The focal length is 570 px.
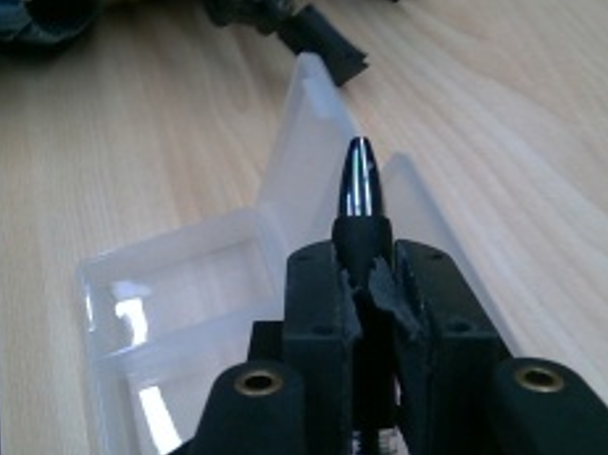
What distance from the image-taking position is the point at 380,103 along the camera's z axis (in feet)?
0.902

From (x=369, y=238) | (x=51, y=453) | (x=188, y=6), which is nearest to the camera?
(x=369, y=238)

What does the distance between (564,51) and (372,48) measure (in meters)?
0.095

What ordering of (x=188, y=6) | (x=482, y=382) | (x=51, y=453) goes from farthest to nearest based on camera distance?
(x=188, y=6)
(x=51, y=453)
(x=482, y=382)

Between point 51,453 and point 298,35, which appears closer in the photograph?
point 51,453

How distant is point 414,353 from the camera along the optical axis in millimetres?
81

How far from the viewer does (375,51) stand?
295 millimetres

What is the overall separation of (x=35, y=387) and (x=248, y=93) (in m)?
0.163

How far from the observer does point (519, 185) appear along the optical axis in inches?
9.52

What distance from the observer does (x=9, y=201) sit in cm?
26.2

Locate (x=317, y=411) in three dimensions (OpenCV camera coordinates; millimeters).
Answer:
(2, 24, 74)

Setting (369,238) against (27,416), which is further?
(27,416)

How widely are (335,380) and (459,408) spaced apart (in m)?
0.017

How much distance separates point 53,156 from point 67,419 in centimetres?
12.9

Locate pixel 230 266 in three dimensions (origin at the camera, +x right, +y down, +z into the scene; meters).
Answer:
(-0.030, 0.016, 0.233)

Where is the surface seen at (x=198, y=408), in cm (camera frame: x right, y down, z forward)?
(-3.7, 6.5, 20.2)

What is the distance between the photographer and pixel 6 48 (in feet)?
1.056

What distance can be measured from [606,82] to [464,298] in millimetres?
235

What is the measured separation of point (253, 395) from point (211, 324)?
15.8cm

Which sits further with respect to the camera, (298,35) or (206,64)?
(206,64)

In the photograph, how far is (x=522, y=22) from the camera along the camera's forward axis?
297 millimetres

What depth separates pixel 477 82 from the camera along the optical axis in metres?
0.277

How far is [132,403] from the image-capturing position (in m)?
0.206
